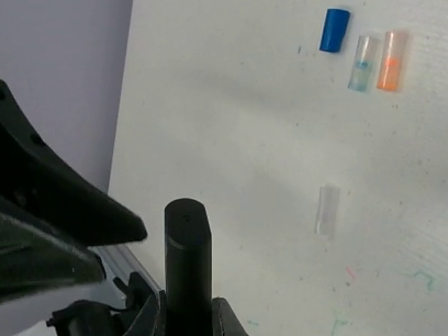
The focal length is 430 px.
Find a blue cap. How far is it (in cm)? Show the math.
Location: (336, 18)
Edge pixels: (329, 50), (339, 9)
Size in the image = sqrt((339 - 329)**2 + (50 - 9)**2) = 42 px
Physical size ~ 3.0 cm
Depth = focal length * physical size / size in the image = 430 * 3.0 / 42 = 30.7 cm
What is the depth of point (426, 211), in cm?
29.1
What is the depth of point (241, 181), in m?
0.454
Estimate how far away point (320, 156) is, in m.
0.364
